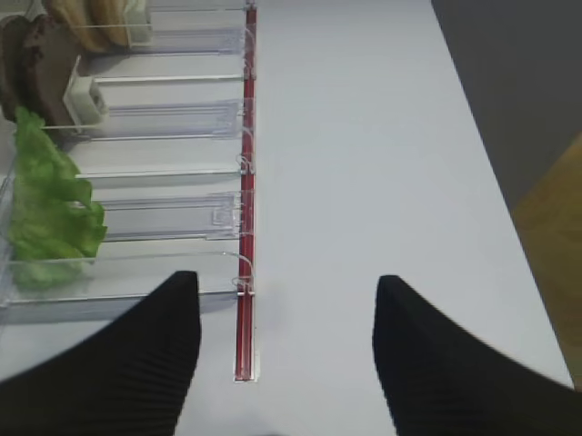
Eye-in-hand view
### Could you check if pixel (x=534, y=82) is closer to the camera than 40cm?
no

### Of the two, pixel (x=490, y=115) and pixel (x=341, y=400), which one is farther back? Answer in a sentence.
It's pixel (x=490, y=115).

### How much distance separates the camera from pixel (x=454, y=305) in cm? Round it. Tell me briefly.
Roughly 31cm from the viewpoint.

### Estimate how far from the lens pixel (x=306, y=157) is. In cm, please. Round it. Answer in a sentence.
I'd estimate 38cm.

